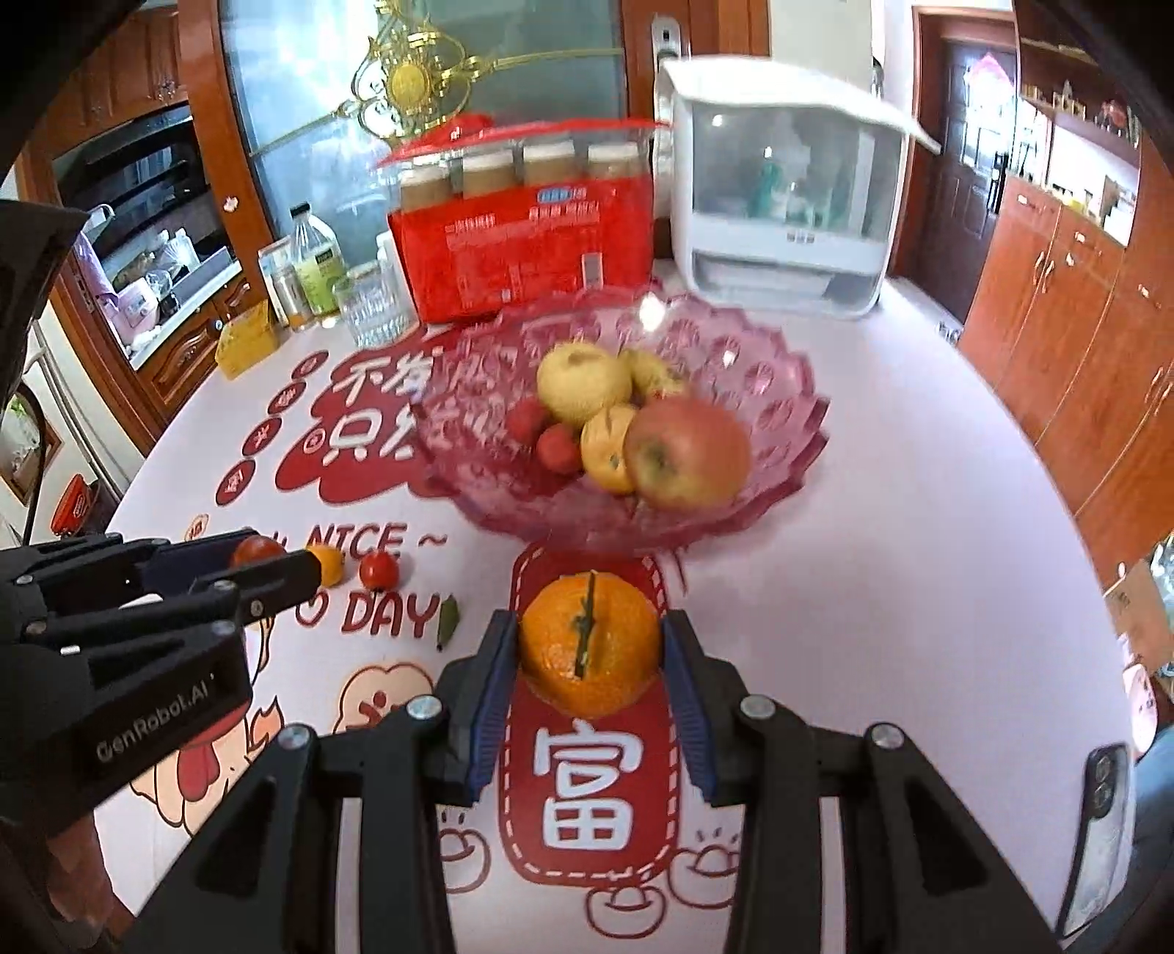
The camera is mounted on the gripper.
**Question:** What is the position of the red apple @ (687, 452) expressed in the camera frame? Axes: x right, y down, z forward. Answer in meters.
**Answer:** [0.048, -0.026, 0.215]

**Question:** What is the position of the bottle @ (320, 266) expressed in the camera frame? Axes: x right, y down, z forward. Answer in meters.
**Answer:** [-0.373, -0.331, 0.476]

